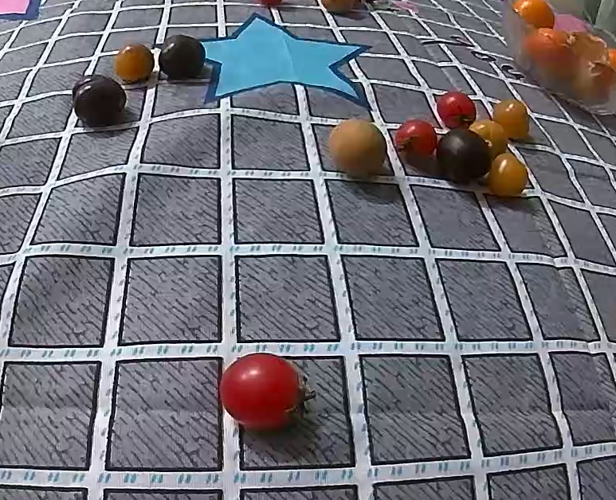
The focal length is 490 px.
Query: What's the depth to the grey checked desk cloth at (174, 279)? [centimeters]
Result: around 17.0 cm
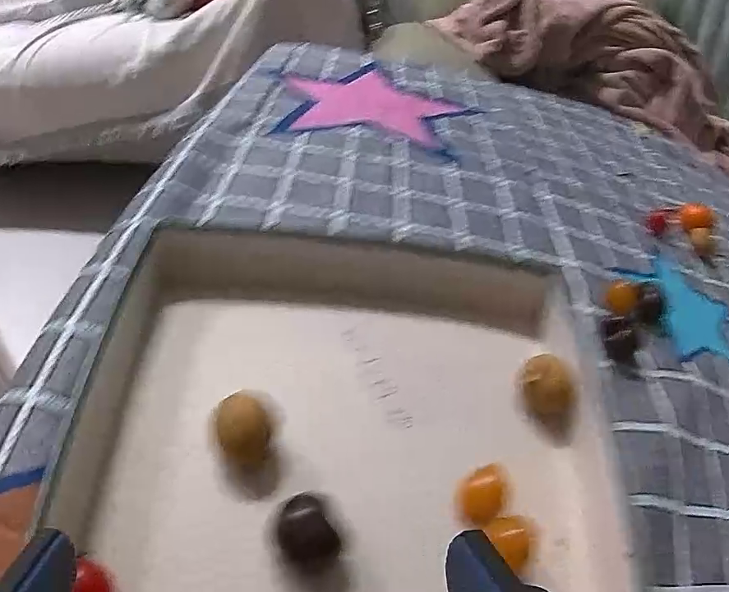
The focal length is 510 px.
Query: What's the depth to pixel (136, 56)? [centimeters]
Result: around 89.8 cm
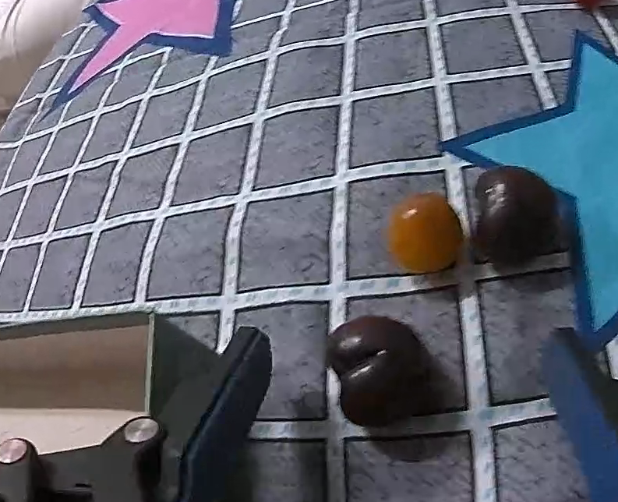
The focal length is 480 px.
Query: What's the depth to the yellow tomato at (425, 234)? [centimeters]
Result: around 13.0 cm
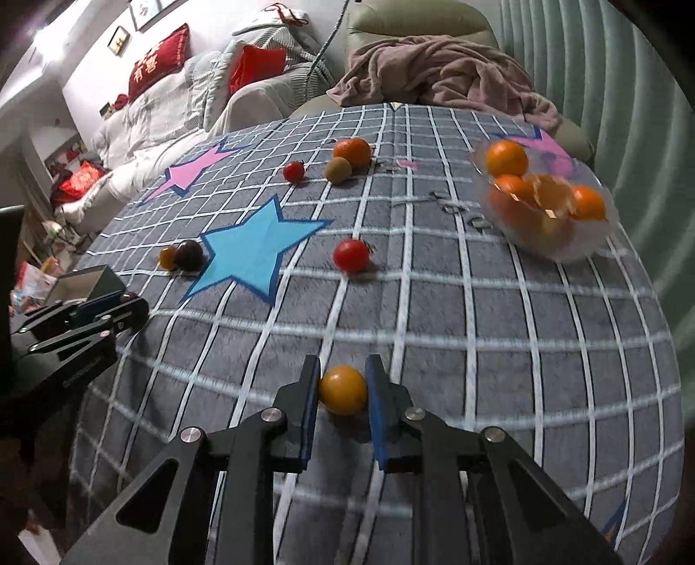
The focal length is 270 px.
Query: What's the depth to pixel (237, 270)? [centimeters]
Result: around 19.4 cm
